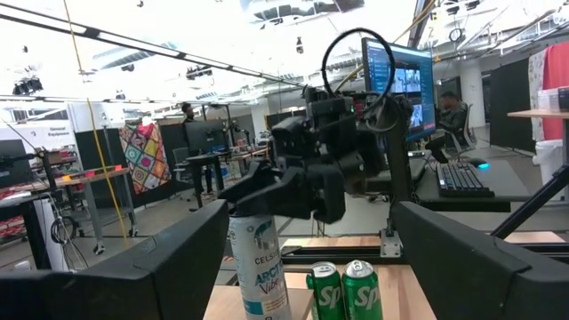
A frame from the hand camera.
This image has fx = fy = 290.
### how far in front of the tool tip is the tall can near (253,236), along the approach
19.4 centimeters

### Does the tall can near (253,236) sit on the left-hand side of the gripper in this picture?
yes

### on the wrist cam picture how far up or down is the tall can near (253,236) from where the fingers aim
down by 14.3 centimeters

